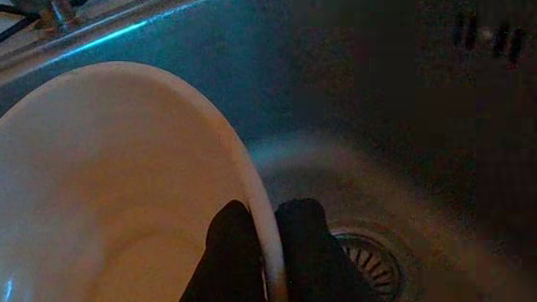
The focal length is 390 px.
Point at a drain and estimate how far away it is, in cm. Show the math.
Location: (375, 261)
Endpoints: (353, 233), (400, 293)
Apparent size = √((400 - 353)² + (293 - 233)²) = 76 px
Actual size ≈ 6.1 cm
Depth = focal length · actual size / apparent size = 390 · 6.1 / 76 = 31.3 cm
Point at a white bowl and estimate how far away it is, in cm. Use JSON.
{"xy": [67, 230], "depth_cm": 15.5}
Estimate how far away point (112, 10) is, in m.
0.30
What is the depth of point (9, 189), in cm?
14.4
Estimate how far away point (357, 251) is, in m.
0.33
